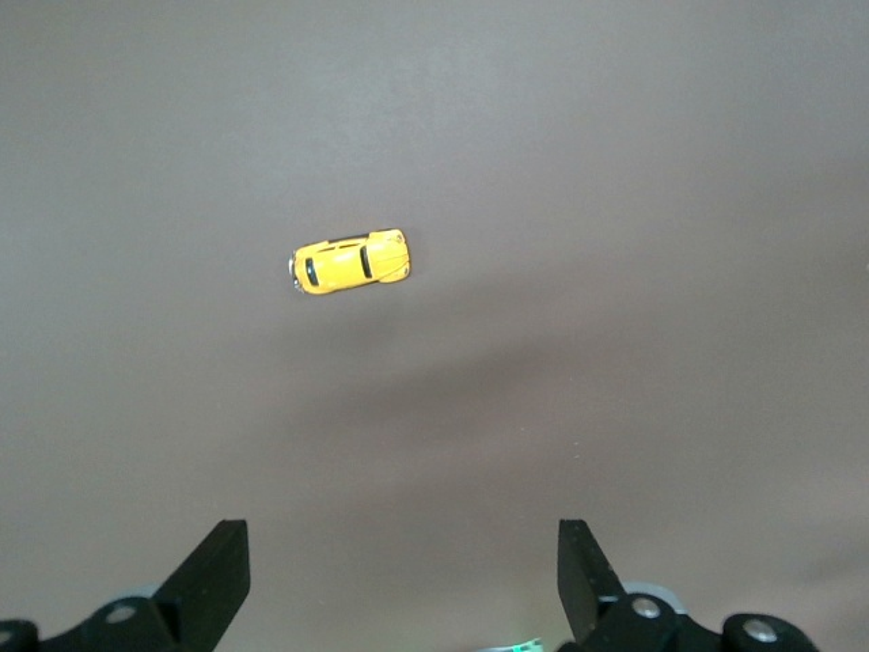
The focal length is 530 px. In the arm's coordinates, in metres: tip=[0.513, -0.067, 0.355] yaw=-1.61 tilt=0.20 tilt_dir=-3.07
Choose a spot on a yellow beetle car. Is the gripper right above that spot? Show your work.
Yellow beetle car: pixel (330, 265)
Going straight down, the gripper lands at: (418, 290)
Error right in the image ≈ -0.077 m
Error up in the image ≈ 0.031 m
Image right, in the arm's axes = (cos(yaw), sin(yaw)) = (cos(-1.61), sin(-1.61)) = (-0.039, -0.999)
Image up, in the arm's axes = (-sin(yaw), cos(yaw)) = (0.999, -0.039)
Move = error right * image right + error up * image up = -0.077 * (-0.039, -0.999) + 0.031 * (0.999, -0.039) = (0.034, 0.076) m
Goal = tip + move = (0.513, -0.067) + (0.034, 0.076) = (0.547, 0.009) m
Length of the move = sqrt(0.034^2 + 0.076^2) = 0.083 m
Lined up (within 0.02 m)? 0.083 >= 0.02, so no
